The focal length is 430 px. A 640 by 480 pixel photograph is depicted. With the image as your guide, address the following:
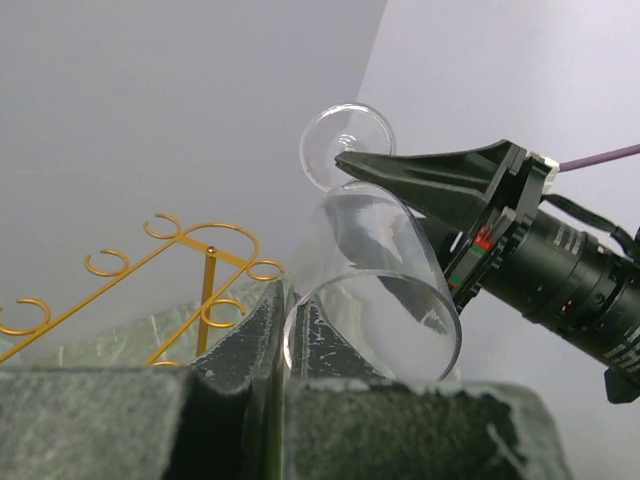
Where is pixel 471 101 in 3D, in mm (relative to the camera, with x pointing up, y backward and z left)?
(218, -683, -239)

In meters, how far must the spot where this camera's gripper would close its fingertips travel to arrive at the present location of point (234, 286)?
0.77

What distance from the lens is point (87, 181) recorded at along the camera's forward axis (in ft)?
1.84

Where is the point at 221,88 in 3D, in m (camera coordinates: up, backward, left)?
(0.220, -0.624, 0.143)

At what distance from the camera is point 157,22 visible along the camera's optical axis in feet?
1.70

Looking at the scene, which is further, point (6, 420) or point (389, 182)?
point (389, 182)

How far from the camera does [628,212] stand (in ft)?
1.86

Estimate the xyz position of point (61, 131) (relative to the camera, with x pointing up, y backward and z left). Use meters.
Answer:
(0.129, -0.506, 0.308)

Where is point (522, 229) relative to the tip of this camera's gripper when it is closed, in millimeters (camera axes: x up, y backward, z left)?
(23, -58, -105)

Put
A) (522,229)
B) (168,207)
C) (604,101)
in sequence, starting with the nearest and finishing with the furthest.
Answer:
1. (522,229)
2. (604,101)
3. (168,207)

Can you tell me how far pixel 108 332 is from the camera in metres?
0.71

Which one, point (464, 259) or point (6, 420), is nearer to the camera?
point (6, 420)

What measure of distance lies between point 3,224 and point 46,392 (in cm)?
60.5

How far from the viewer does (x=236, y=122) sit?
0.67 meters

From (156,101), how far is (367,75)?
1.338ft

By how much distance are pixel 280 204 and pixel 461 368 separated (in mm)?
459

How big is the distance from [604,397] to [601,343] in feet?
1.72

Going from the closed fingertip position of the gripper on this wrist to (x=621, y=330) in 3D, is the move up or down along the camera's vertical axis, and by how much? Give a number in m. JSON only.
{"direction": "down", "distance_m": 0.027}

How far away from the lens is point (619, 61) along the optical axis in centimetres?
54.5

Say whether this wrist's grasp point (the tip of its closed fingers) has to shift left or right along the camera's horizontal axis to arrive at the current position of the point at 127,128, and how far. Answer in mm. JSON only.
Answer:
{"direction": "left", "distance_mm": 244}

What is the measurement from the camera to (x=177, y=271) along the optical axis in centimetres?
76.0

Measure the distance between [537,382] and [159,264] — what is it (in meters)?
0.65

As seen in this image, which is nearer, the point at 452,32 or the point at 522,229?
the point at 522,229

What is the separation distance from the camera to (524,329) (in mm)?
695

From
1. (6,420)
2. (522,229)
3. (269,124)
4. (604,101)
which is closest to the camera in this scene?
(6,420)

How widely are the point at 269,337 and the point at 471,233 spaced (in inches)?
5.80

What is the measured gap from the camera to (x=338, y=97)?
80.3 cm
